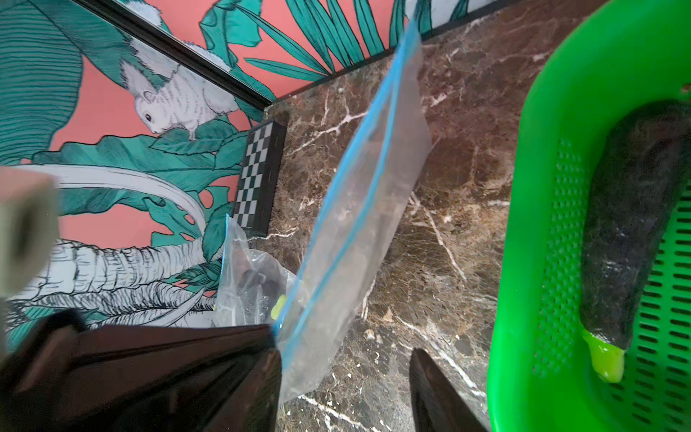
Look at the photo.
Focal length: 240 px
Estimate the camera's range to the point at (x=309, y=63).
Answer: approx. 49.3 cm
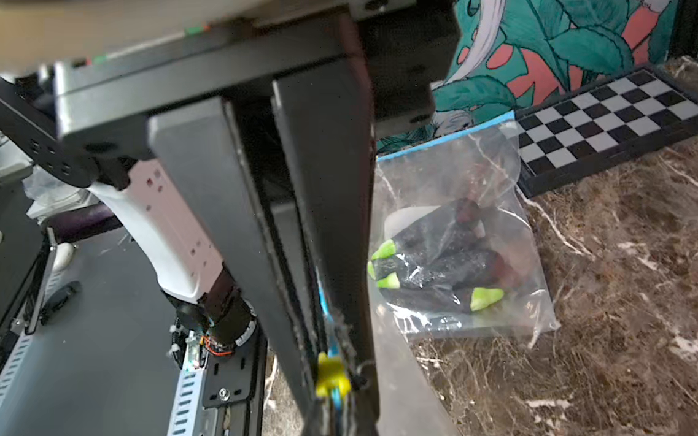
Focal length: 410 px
Estimate the camera's range to the point at (x=249, y=164).
Answer: approx. 8.6 cm
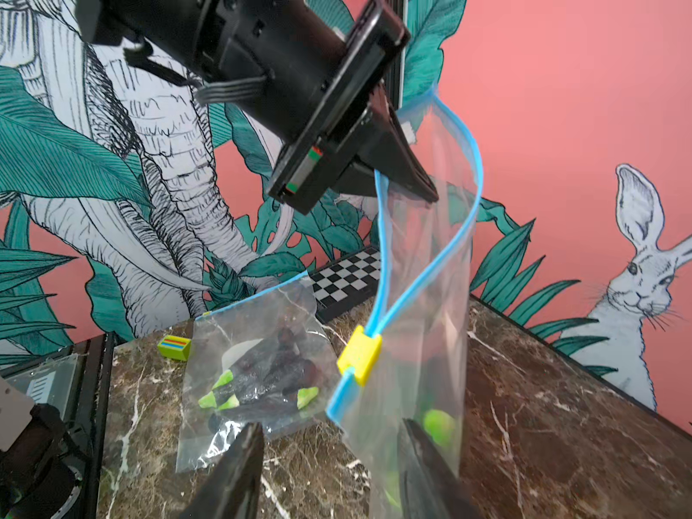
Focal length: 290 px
Estimate the camera's range to the point at (x=158, y=162).
Answer: approx. 52.2 cm
